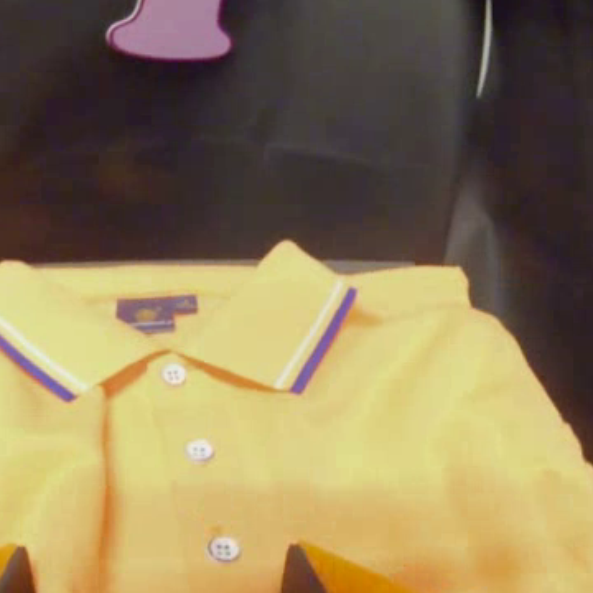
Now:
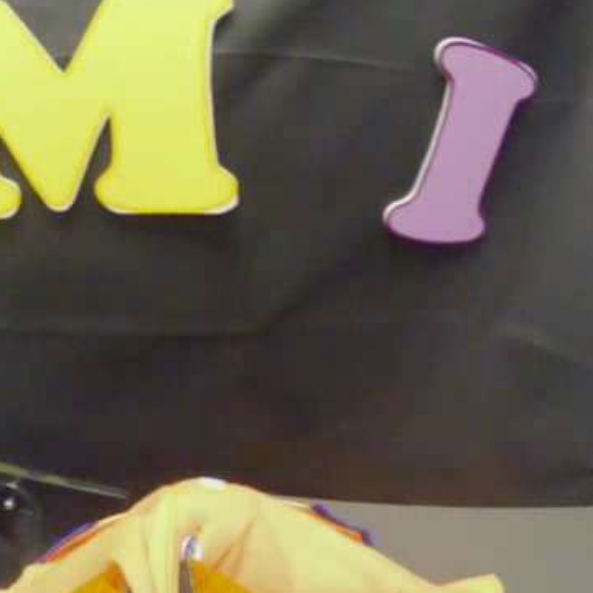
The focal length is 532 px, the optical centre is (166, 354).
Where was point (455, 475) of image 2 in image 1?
hidden
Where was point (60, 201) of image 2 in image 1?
out of view
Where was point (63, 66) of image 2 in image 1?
out of view
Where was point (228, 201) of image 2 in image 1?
out of view
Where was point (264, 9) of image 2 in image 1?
out of view
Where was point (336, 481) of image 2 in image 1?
hidden
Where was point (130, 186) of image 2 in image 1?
out of view
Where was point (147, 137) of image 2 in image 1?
out of view
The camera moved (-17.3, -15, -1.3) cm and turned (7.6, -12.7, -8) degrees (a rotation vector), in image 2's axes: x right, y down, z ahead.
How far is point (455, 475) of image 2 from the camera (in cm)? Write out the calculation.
In image 1: hidden, so can't triangulate
Estimated depth ≈ 69.1 cm
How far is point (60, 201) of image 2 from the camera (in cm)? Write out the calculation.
In image 1: out of view, so can't triangulate
Estimated depth ≈ 56.5 cm
